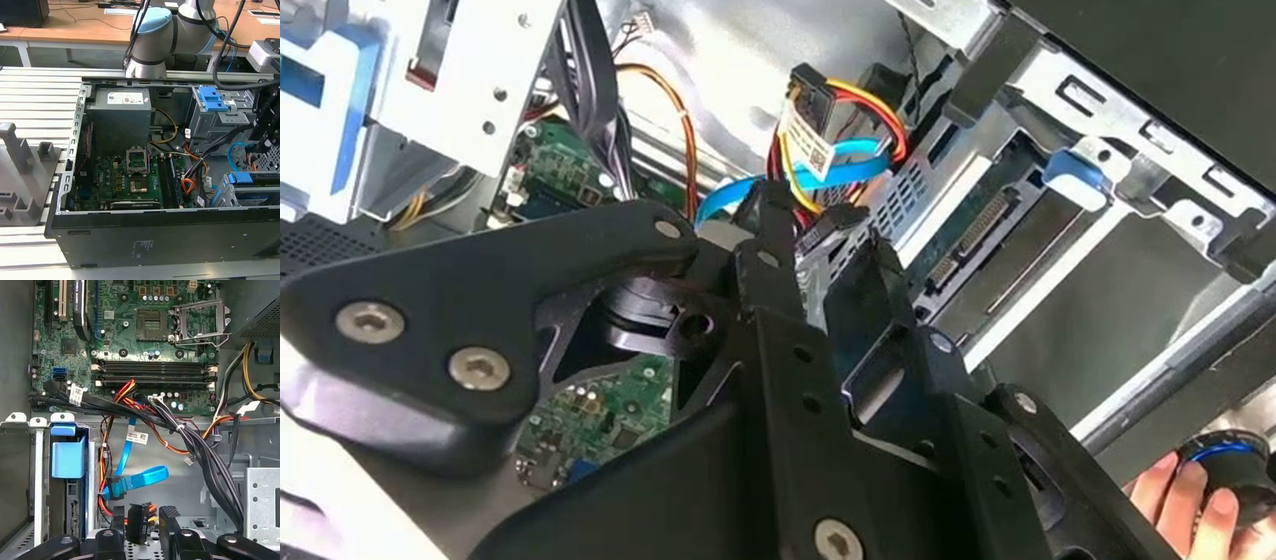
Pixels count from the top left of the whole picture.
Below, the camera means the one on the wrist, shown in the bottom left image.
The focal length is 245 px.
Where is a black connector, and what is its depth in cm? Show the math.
Pixel: (138, 523)
Edges: (135, 543), (138, 504)
Apparent size = √((138 − 135)² + (543 − 504)²) = 39 px
Actual size ≈ 2.5 cm
Depth = focal length × actual size / apparent size = 245 × 2.5 / 39 = 15.7 cm
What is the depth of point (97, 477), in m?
0.215
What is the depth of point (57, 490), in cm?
18.3
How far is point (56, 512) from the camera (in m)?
0.183
